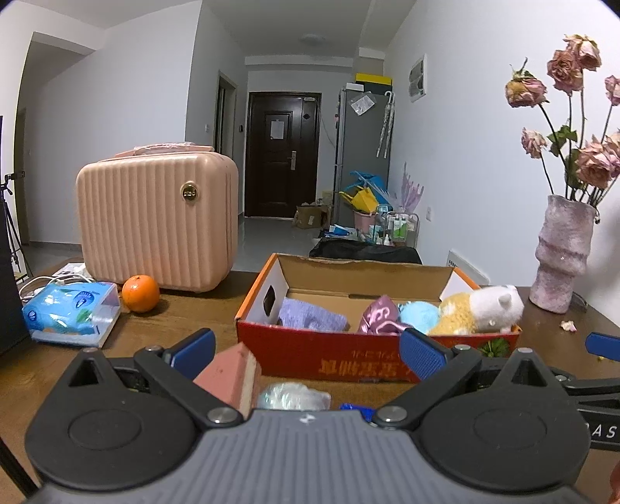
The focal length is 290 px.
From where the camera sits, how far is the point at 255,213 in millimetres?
4844

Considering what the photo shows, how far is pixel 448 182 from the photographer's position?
150.4cm

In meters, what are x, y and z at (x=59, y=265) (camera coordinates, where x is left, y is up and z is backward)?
(0.645, -0.015, -0.546)

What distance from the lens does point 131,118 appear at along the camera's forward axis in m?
2.242

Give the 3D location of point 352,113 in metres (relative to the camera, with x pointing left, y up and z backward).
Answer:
(-0.453, 1.494, -2.680)

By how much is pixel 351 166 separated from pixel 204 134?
5.319ft

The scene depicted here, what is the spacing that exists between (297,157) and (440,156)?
10.737 ft

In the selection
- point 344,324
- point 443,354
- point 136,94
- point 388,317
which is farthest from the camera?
point 136,94

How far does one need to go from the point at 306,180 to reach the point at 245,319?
179.89 inches

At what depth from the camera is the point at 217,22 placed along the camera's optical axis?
2.358 meters

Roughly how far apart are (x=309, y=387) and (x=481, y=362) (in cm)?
23.8

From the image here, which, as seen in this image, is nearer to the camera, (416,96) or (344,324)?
(344,324)

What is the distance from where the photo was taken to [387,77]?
2775 millimetres

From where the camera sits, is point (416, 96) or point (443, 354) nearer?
point (443, 354)

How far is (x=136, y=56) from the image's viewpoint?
2018mm

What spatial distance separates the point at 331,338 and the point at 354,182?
8.941 ft

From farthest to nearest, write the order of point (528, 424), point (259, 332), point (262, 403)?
point (259, 332) > point (262, 403) > point (528, 424)

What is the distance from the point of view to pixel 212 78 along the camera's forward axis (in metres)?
2.699

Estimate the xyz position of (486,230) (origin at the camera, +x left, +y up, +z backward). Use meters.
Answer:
(-0.784, 0.127, -1.102)

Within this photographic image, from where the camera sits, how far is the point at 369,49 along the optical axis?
2939 mm

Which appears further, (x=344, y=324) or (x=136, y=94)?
(x=136, y=94)

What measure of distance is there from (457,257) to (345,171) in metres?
1.808

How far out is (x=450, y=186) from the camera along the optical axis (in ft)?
4.844
